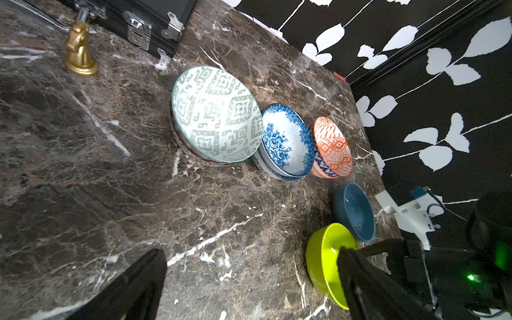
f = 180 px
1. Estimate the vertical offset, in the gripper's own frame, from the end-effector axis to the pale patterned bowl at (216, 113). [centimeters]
The up/down offset of the pale patterned bowl at (216, 113) from the tool axis, in the gripper frame, is 2.1 centimeters up.
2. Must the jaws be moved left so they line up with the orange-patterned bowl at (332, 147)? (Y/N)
N
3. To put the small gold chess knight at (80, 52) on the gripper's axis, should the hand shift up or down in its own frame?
Shift up.
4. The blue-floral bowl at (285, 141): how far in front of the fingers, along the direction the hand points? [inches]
Looks like 9.6 inches.
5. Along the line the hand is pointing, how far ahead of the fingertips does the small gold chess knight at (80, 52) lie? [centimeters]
Approx. 15.1 centimeters.
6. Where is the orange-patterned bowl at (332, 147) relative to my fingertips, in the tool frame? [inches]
Go 6.6 inches right, 2.6 inches down and 10.9 inches forward.
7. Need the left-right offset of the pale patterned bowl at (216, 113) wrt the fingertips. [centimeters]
Roughly 5.0 centimeters left.
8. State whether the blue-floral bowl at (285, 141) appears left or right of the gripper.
I'd say right.
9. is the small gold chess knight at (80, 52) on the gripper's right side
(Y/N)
N
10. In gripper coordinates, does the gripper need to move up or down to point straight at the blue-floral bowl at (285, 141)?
In the end effector's frame, pointing straight at the blue-floral bowl at (285, 141) requires the gripper to move down.
